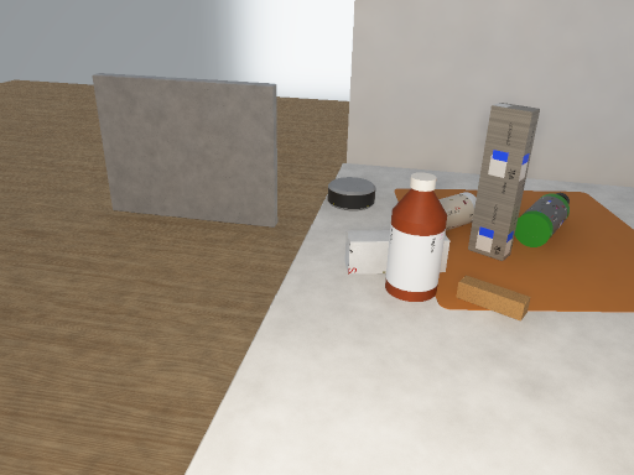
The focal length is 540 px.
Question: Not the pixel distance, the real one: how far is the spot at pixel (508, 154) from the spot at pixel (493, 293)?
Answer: 198 mm

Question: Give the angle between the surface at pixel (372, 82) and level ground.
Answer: 90 deg

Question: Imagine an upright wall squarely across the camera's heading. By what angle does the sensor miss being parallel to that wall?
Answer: 26 deg

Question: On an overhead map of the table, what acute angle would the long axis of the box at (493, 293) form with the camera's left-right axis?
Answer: 37 deg

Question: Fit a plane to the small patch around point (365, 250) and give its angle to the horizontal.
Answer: 90 deg

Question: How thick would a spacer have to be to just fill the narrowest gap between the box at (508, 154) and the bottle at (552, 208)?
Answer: 45 mm

